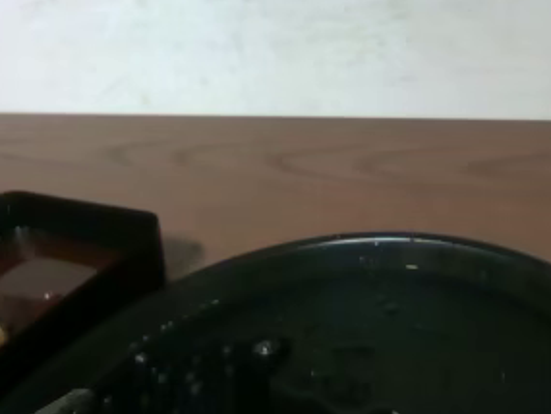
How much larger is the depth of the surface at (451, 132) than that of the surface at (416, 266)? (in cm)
Approx. 19.1 cm.
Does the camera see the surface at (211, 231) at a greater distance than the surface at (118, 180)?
No.
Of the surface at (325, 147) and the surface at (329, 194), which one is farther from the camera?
The surface at (325, 147).
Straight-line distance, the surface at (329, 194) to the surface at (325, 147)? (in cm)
Approx. 9.4 cm.
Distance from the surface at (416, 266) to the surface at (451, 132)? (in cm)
Approx. 23.3 cm.
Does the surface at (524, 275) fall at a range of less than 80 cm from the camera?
Yes.
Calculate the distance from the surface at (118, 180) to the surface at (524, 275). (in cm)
Approx. 40.5 cm.
